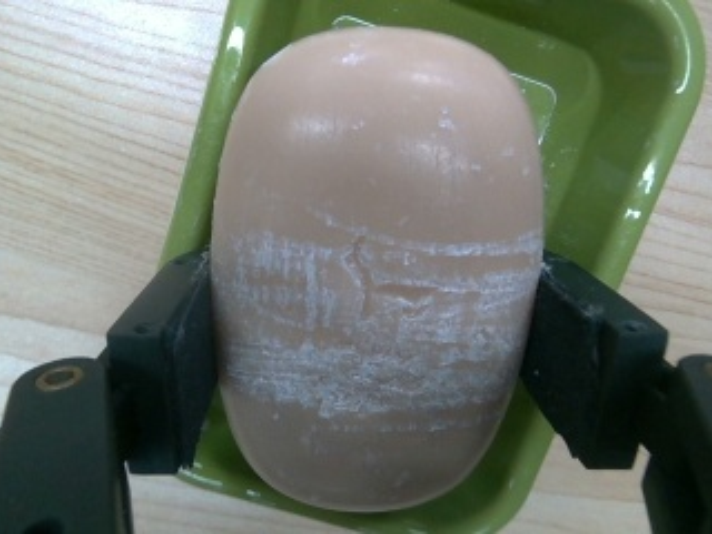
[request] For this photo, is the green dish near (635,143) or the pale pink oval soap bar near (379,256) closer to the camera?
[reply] the pale pink oval soap bar
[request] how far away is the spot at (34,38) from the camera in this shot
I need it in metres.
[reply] ~0.119 metres
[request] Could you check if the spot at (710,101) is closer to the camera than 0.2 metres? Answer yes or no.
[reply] yes
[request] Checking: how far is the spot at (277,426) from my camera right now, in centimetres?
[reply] ~8.1 centimetres
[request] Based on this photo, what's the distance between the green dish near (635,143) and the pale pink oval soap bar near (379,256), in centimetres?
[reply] ~6.8 centimetres
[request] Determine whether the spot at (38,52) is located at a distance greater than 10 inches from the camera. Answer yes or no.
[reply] no
